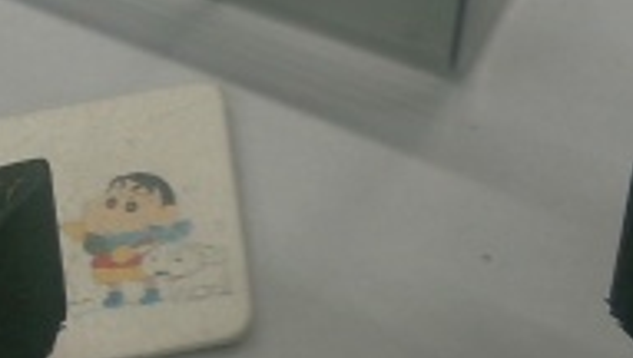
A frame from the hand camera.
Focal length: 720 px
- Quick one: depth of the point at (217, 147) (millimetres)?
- approximately 142 mm
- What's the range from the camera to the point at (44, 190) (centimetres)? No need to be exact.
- approximately 9 cm
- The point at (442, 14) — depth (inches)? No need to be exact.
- approximately 5 in
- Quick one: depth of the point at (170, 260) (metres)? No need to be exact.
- approximately 0.13 m
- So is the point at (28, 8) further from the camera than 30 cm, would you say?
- no
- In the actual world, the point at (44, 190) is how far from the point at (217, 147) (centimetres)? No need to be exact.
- approximately 6 cm
